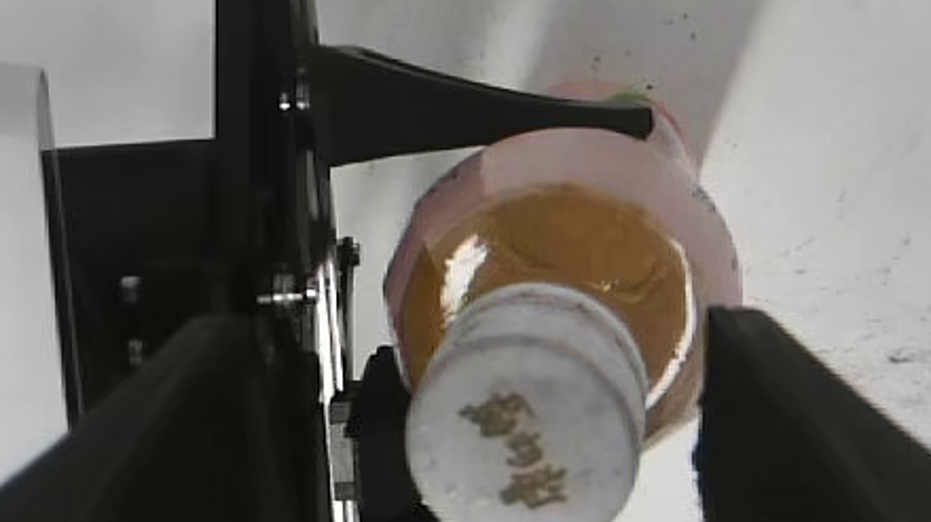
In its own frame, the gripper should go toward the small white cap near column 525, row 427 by 1 centimetre right and 1 centimetre down.
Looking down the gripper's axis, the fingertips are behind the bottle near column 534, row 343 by 1 centimetre.
